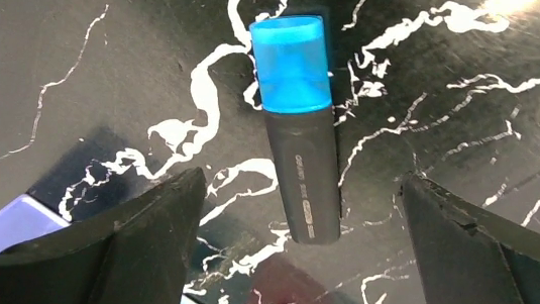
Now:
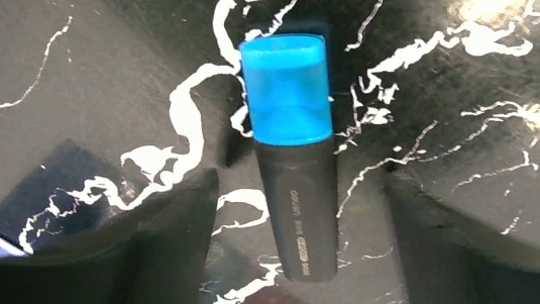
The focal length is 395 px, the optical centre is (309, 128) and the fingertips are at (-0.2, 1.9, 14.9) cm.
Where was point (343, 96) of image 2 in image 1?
[341, 71]
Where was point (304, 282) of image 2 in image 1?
[310, 245]
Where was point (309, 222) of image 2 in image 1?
[313, 187]
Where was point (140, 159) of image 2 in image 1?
[165, 131]
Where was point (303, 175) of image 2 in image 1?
[306, 140]
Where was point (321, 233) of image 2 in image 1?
[324, 198]
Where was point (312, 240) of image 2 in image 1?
[316, 204]
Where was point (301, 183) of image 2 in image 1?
[304, 148]
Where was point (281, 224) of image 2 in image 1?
[287, 188]
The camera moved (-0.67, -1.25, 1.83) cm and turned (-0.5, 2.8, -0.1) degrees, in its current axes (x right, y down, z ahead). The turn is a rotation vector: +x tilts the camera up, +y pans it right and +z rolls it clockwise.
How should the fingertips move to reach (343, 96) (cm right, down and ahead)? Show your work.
Same point in image 1: (341, 71)
Lens distortion: small
Without the rotation = (341, 71) rotated by (0.5, -2.8, 0.1) degrees = (322, 68)
Disparity in y = 68 - 96 = -28 px
Pixels from centre = 68 - 128 = -60 px
Depth = (focal length × move down - pixels from centre × move ahead) / disparity = (395 × (-1.25) - (-60) × 1.83) / (-28) = (-493.75 - (-109.8)) / (-28) = -383.95 / (-28) = 13.7 cm
Right of the camera = (x - centre x) × depth / focal length = (343 - 309) × 13.7 / 395 = 1.2 cm
Down from the camera = (y - centre y) × depth / focal length = (96 - 128) × 13.7 / 395 = -1.1 cm
Offset = (right, down, depth) - fingertips = (1.2, -1.1, 13.7) - (-0.2, 1.9, 14.9) = (1.4, -3.0, -1.2) cm
Between the fingers? no
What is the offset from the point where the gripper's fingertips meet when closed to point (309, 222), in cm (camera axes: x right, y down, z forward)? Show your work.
Same point in image 1: (313, 187)
Lens distortion: small
Without the rotation = (313, 187) rotated by (0.5, -2.8, 0.1) degrees = (294, 184)
Disparity in y = 184 - 222 = -38 px
Pixels from centre = 184 - 128 = 56 px
Depth = (focal length × move down - pixels from centre × move ahead) / disparity = (395 × (-1.25) - 56 × 1.83) / (-38) = (-493.75 - 102.48) / (-38) = -596.23 / (-38) = 15.7 cm
Right of the camera = (x - centre x) × depth / focal length = (309 - 309) × 15.7 / 395 = 0.0 cm
Down from the camera = (y - centre y) × depth / focal length = (222 - 128) × 15.7 / 395 = 3.7 cm
Offset = (right, down, depth) - fingertips = (0.0, 3.7, 15.7) - (-0.2, 1.9, 14.9) = (0.2, 1.8, 0.8) cm
Between the fingers? maybe
